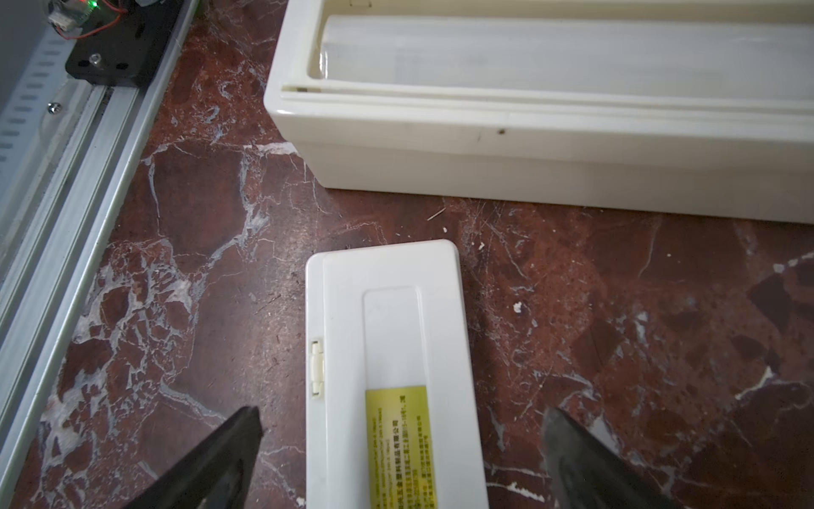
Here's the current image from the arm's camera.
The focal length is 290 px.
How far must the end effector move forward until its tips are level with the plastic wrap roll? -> Approximately 10 cm
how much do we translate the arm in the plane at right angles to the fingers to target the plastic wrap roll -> Right 7 cm, up 11 cm
